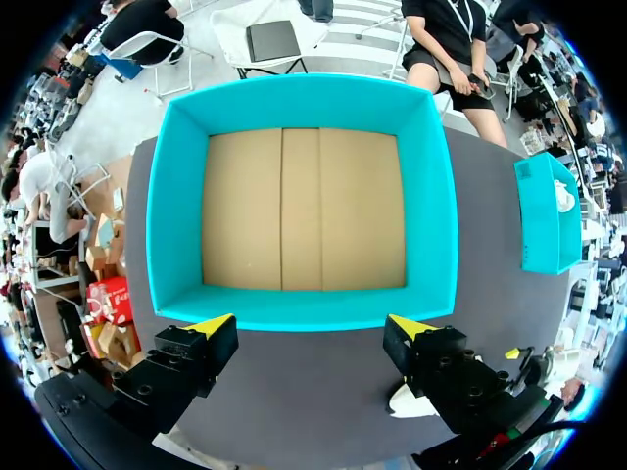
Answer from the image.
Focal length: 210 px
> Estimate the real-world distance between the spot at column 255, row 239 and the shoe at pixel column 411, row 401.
508 millimeters.
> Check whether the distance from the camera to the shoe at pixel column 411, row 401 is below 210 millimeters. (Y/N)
N.
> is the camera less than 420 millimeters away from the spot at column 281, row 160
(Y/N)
Y.
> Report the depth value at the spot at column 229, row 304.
253 millimeters.
